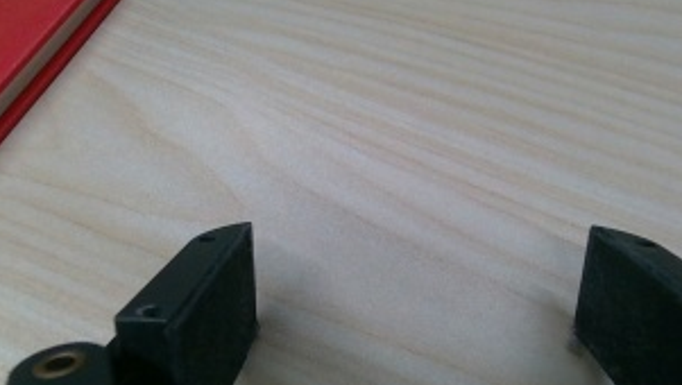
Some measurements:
Range to pixel (452, 331), in cm?
10.1 cm
Range to pixel (658, 157), in cm?
12.4 cm
Range to pixel (658, 3), in cm?
15.6 cm
Range to pixel (270, 309), in cm?
10.6 cm
Range to pixel (581, 309), in cm?
9.7 cm
Range to pixel (436, 368), in cm?
9.7 cm
how far away is pixel (658, 157) from pixel (581, 309)
[cm]
5.4 cm
what is distance of pixel (522, 161) to the camera
[cm]
12.5 cm
